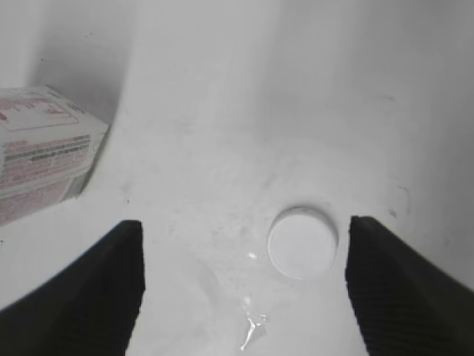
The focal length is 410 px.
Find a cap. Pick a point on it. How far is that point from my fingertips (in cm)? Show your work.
Where the fingertips would meet: at (246, 249), depth ≈ 12.1 cm
Cap: at (302, 242), depth ≈ 23.5 cm
Forward = object depth - fingertip depth = 23.5 - 12.1 = 11.4 cm
Right of the fingertips ≈ 3.1 cm
Down from the fingertips ≈ 2.0 cm
Total distance = sqrt(forward^2 + right^2 + down^2) = sqrt(11.4^2 + 3.1^2 + 2.0^2) = 12.0 cm
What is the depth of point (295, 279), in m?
0.24
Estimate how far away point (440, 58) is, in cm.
21.3
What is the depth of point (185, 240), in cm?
25.6
